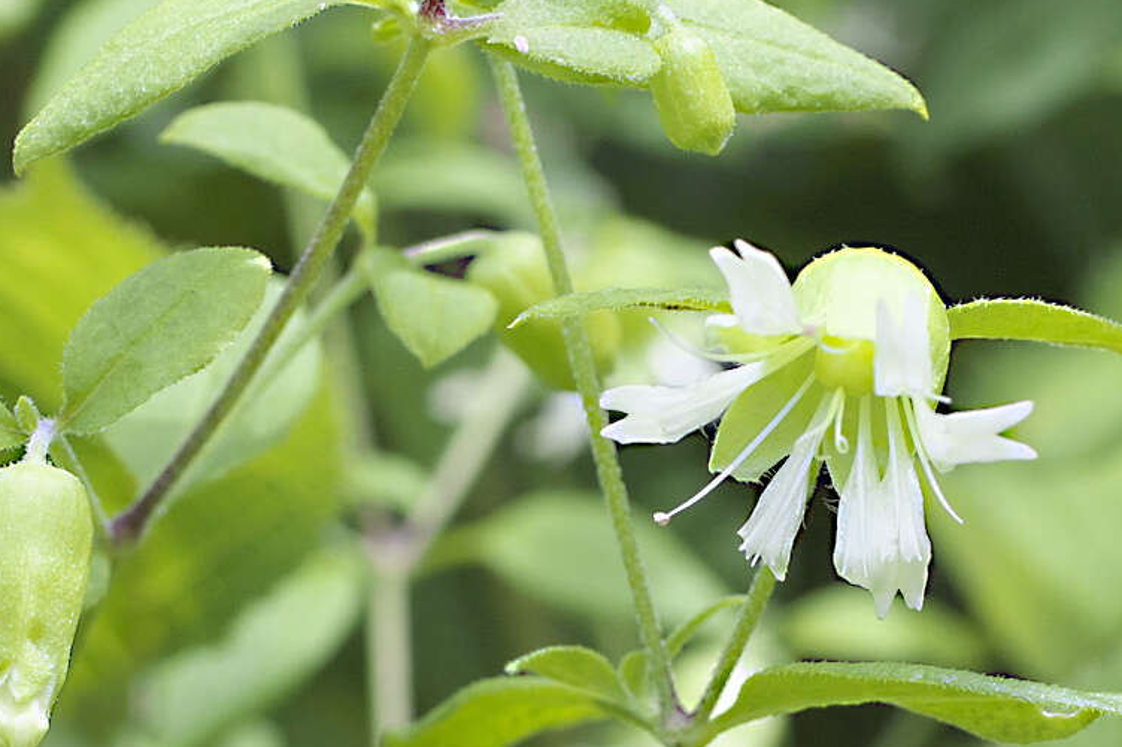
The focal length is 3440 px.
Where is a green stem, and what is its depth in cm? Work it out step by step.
Location: (287, 295)
Edge pixels: (121, 546), (425, 41)
Size in the image = sqrt((425 - 121)^2 + (546 - 41)^2) = 589 px
Physical size ≈ 3.0 cm
Distance from the camera = focal length * physical size / size in the image = 3440 * 3.0 / 589 = 17.5 cm
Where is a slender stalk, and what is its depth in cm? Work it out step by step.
Location: (584, 376)
Edge pixels: (503, 58), (669, 707)
Size in the image = sqrt((669 - 503)^2 + (707 - 58)^2) = 670 px
Physical size ≈ 3.5 cm
Distance from the camera = focal length * physical size / size in the image = 3440 * 3.5 / 670 = 18.0 cm
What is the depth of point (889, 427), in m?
0.177
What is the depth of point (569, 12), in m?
0.176
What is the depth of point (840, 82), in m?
0.178
